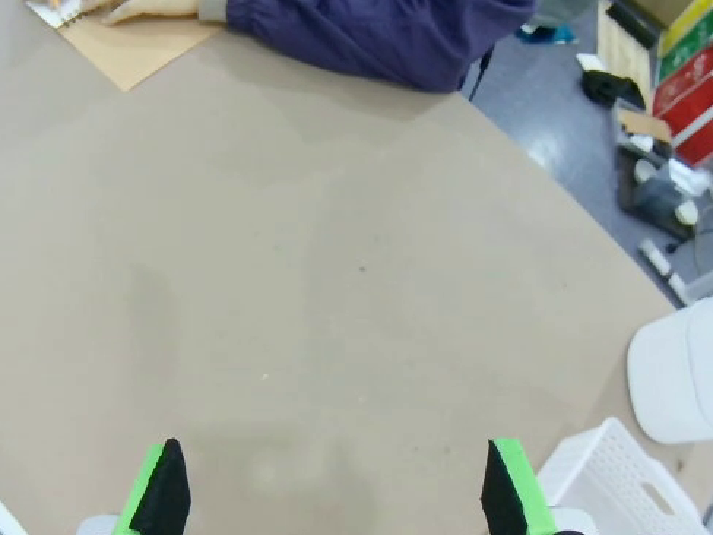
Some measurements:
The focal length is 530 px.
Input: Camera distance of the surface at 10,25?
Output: ~48.0 centimeters
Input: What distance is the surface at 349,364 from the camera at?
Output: ~43.0 centimeters
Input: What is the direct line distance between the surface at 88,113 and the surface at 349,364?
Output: ~34.8 centimeters
